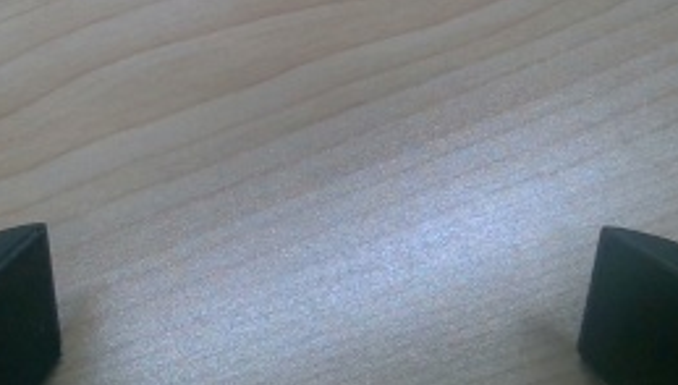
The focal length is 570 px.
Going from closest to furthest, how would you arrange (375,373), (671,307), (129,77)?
(671,307), (375,373), (129,77)

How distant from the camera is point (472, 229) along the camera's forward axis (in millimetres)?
114

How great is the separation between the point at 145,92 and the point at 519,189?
0.267 ft

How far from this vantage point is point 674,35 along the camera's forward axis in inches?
5.70

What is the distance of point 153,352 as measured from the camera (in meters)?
0.095

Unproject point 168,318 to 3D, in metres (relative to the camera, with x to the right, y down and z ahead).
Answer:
(-0.031, 0.023, 0.098)

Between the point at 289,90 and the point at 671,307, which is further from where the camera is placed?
the point at 289,90

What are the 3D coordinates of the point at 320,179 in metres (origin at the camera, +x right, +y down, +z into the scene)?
(-0.004, -0.003, 0.115)

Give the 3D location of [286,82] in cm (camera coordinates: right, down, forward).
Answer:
(-1.2, -2.4, 12.6)

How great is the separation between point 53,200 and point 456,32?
0.320ft

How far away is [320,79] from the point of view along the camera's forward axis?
0.418 ft

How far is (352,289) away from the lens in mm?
105

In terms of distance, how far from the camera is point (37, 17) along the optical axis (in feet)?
0.420

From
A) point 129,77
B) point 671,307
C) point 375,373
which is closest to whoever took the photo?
point 671,307

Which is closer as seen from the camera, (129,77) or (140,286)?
(140,286)

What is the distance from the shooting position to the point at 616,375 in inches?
3.60

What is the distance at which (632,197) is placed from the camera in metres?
0.122

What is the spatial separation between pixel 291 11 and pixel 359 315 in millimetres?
75

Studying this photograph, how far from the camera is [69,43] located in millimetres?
125

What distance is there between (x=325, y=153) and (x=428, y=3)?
0.050 m

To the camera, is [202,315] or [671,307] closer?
[671,307]

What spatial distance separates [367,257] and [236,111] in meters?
0.042
